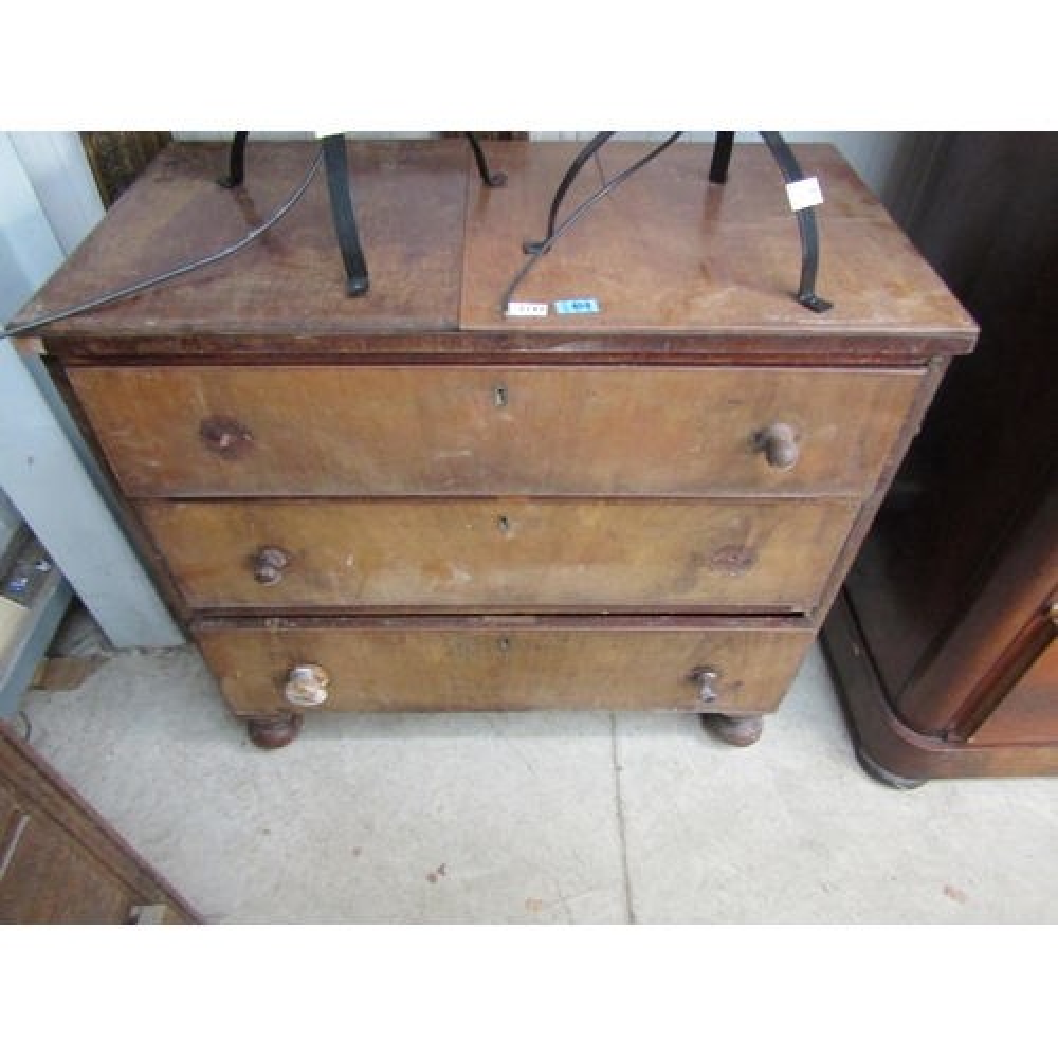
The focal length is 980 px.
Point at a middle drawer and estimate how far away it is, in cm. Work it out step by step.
Pixel: (502, 555)
Endpoints: (166, 555), (838, 549)
Apparent size = √((838 - 166)² + (555 - 549)²) = 672 px
Real size ≈ 82.5 cm
Depth = focal length · real size / apparent size = 980 · 82.5 / 672 = 120.3 cm
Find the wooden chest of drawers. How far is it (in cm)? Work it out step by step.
Pixel: (504, 430)
Endpoints: (73, 405), (910, 430)
Apparent size = √((910 - 73)² + (430 - 405)²) = 837 px
Real size ≈ 95.0 cm
Depth = focal length · real size / apparent size = 980 · 95.0 / 837 = 111.2 cm
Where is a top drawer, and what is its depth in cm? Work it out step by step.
Pixel: (496, 430)
Endpoints: (96, 430), (896, 430)
Apparent size = 896 - 96 = 800 px
Real size ≈ 87.0 cm
Depth = focal length · real size / apparent size = 980 · 87.0 / 800 = 106.6 cm
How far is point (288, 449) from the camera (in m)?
1.082
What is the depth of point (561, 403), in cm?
104.9
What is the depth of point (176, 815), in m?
1.475
